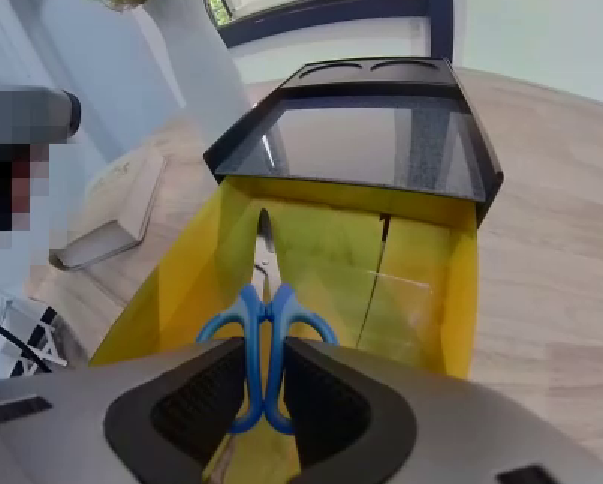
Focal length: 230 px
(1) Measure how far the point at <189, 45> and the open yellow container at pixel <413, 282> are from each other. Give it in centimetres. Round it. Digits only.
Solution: 34
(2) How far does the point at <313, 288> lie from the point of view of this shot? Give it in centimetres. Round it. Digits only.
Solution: 16
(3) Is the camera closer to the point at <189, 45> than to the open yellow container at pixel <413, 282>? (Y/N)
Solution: N
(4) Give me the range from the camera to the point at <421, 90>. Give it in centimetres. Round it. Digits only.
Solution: 19
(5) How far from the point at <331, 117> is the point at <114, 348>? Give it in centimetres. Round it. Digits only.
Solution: 26
